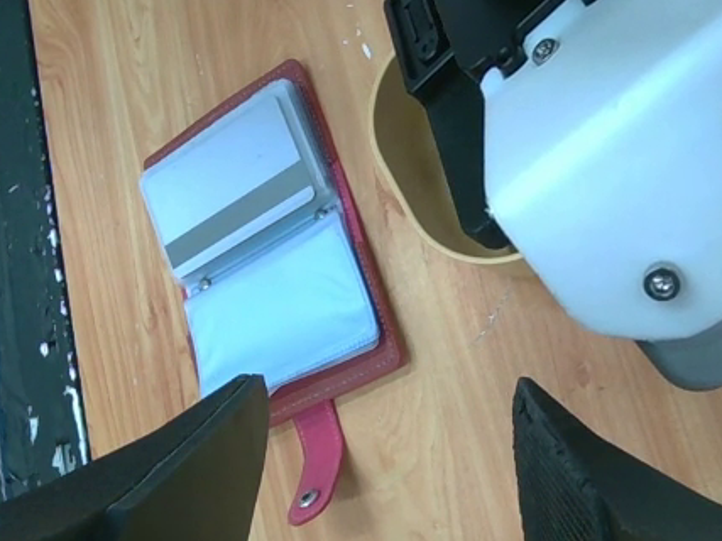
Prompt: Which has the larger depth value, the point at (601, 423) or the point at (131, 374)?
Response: the point at (131, 374)

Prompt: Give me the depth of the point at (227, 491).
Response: about 0.120 m

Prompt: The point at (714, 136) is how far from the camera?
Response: about 0.097 m

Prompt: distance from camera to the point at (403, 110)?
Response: about 0.290 m

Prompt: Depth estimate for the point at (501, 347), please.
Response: about 0.286 m

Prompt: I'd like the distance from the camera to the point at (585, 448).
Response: about 0.100 m

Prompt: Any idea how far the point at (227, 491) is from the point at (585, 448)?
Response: about 0.059 m

